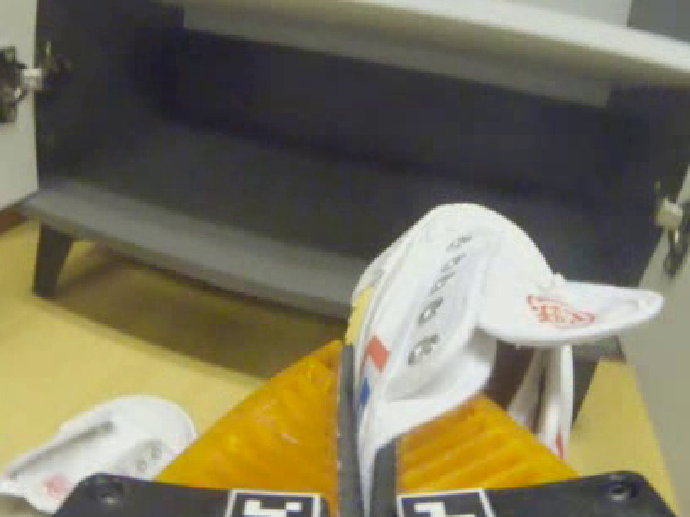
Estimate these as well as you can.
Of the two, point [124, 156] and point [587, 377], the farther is point [124, 156].
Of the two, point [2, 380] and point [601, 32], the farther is point [2, 380].
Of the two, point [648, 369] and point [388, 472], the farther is point [648, 369].
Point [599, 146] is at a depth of 48.5 centimeters.
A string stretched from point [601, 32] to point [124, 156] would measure 41.3 centimeters.
